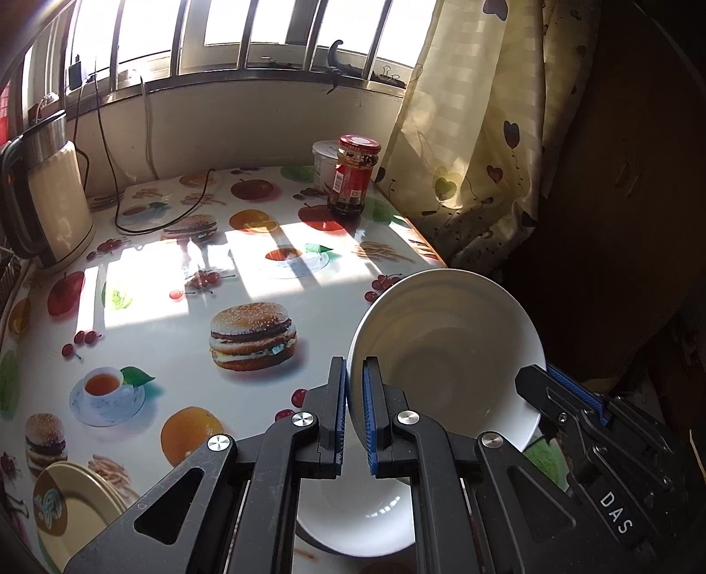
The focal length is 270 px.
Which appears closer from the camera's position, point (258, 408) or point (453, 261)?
point (258, 408)

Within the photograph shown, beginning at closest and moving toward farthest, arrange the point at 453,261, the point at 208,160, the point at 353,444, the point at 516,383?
the point at 516,383, the point at 353,444, the point at 208,160, the point at 453,261

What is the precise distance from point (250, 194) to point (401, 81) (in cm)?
47.9

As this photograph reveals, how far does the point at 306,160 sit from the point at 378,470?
0.64 meters

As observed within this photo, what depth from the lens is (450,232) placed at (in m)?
0.58

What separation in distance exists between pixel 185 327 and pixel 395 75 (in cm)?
70.4

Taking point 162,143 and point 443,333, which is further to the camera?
point 162,143

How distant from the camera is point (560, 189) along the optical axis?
680mm

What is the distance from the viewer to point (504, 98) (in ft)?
1.28

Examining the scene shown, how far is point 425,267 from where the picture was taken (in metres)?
0.41

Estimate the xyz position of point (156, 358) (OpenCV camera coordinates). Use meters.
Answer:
(-0.200, 0.065, 0.221)

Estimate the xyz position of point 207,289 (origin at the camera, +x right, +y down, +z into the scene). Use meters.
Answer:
(-0.172, -0.008, 0.293)

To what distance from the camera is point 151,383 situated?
0.665 ft

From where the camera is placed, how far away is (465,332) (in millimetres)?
155

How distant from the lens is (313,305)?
0.31 m

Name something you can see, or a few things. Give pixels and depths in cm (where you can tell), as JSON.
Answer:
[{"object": "red-lidded jar", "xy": [355, 176], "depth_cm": 39.0}, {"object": "white tub", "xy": [324, 163], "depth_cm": 44.1}, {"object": "white bowl", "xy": [445, 357], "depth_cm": 15.7}, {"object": "kettle", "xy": [44, 198]}, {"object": "food-print table", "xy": [176, 335], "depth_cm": 24.5}]

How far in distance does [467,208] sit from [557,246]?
49.6cm

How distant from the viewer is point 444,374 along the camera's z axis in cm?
15.6
